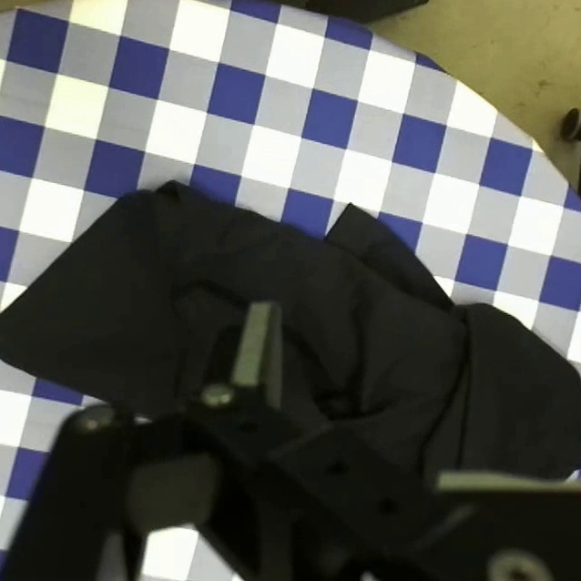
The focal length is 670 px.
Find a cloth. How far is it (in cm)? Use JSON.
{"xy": [417, 370], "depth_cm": 56.2}
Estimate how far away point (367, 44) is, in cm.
58.4
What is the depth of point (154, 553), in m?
0.581
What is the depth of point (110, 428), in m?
0.104
